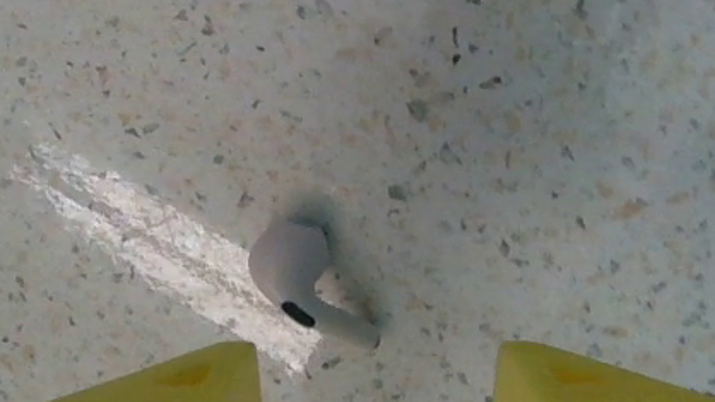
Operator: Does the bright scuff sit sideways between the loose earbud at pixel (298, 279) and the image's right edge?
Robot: no
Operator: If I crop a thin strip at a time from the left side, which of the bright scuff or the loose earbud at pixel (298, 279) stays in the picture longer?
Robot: the loose earbud
